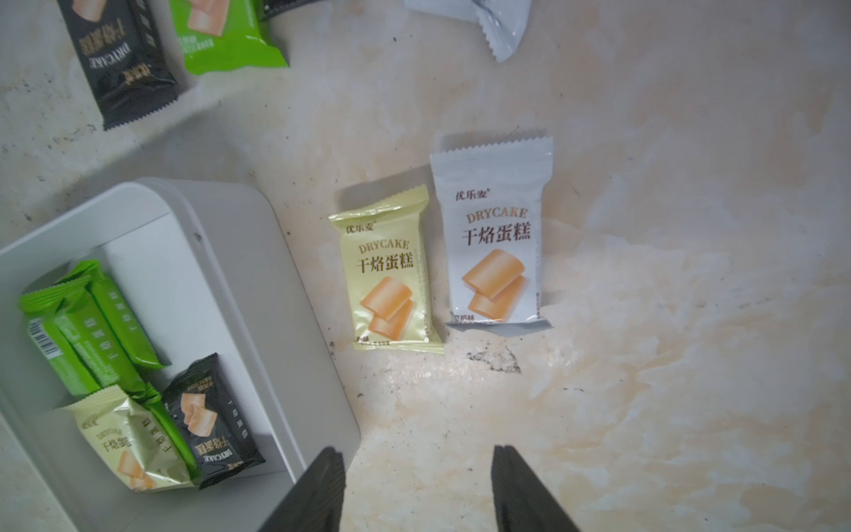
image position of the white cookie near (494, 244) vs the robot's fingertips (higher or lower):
higher
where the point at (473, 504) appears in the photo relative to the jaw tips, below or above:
below
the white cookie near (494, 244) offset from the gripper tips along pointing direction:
7.1 cm
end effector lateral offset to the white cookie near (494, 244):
3.4 cm to the right
